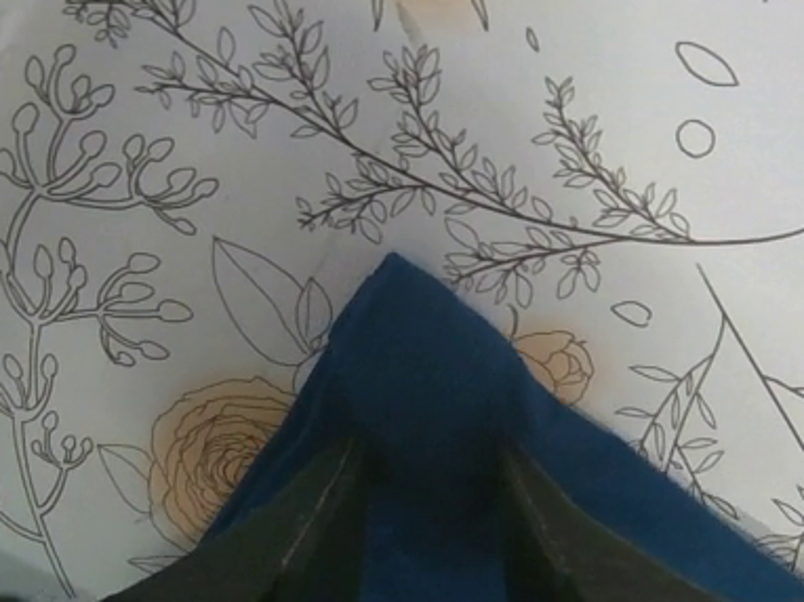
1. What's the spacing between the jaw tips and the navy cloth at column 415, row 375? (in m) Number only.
0.017
